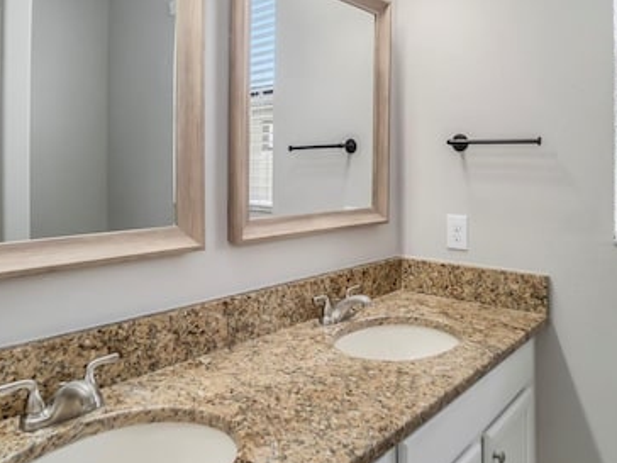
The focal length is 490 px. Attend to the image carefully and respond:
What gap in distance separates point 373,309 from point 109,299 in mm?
842

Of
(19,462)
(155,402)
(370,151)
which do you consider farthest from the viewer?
(370,151)

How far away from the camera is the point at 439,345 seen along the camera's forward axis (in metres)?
1.45

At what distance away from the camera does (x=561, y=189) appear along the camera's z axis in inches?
58.2

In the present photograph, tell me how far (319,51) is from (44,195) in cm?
94

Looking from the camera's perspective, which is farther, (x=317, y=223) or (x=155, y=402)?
(x=317, y=223)

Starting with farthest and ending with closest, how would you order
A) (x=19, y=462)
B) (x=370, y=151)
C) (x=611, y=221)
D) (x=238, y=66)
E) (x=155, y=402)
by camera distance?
(x=370, y=151) → (x=611, y=221) → (x=238, y=66) → (x=155, y=402) → (x=19, y=462)

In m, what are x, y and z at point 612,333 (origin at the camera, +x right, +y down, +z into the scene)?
(0.88, 0.29, 1.44)

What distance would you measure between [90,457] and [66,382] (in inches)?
6.2

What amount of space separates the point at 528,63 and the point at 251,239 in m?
1.02

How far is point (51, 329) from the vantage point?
94cm

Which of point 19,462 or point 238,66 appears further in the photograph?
point 238,66

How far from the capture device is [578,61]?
1.41 meters

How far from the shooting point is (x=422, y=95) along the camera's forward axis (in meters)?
1.74

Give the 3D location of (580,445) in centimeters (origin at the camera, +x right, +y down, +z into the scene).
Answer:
(82, 64, 152)

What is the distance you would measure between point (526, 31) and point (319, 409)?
1.29 metres

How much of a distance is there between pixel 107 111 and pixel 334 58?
2.65 feet

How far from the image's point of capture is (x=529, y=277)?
1.55m

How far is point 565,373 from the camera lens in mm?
1533

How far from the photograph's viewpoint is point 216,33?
1167 mm

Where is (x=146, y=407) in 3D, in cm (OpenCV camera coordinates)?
(-29, 31, 92)

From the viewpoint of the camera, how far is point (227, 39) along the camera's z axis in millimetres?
1188

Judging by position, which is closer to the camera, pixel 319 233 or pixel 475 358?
pixel 475 358
